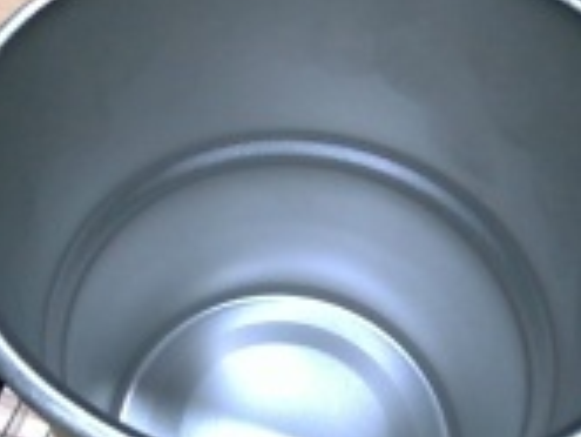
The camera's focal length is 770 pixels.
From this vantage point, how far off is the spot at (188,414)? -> 11.9 cm.
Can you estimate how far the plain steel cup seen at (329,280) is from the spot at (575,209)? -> 4.7 cm.
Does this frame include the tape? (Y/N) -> N.
